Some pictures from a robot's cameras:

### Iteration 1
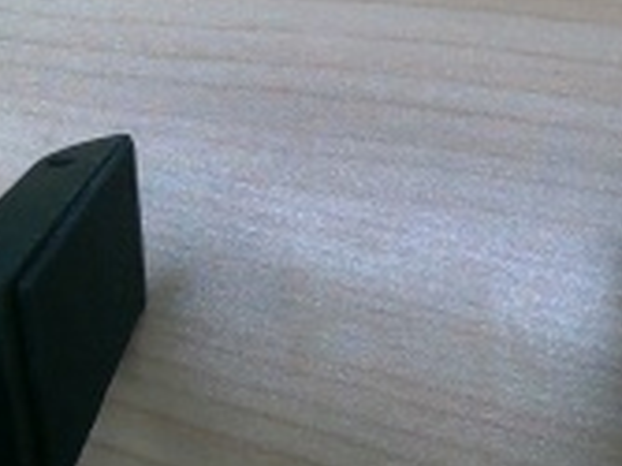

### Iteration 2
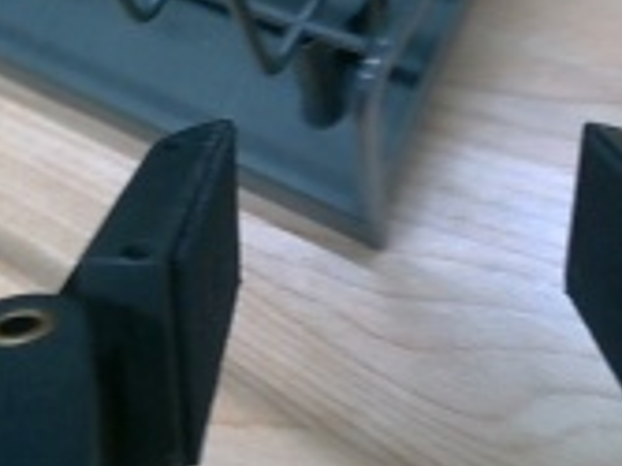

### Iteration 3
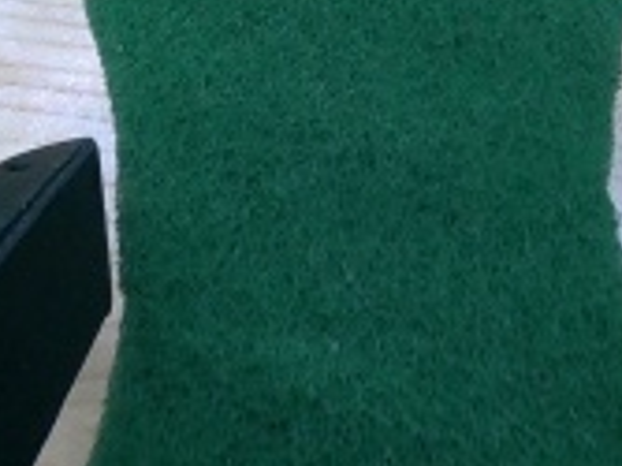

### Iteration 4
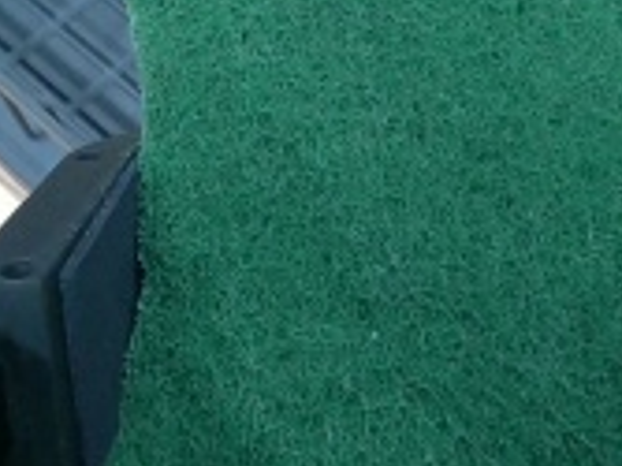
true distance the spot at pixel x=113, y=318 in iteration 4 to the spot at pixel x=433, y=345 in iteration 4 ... 1.2 inches
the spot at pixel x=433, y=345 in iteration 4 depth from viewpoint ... 3.1 inches
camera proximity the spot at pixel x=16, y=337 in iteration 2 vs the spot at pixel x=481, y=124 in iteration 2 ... The spot at pixel x=16, y=337 in iteration 2
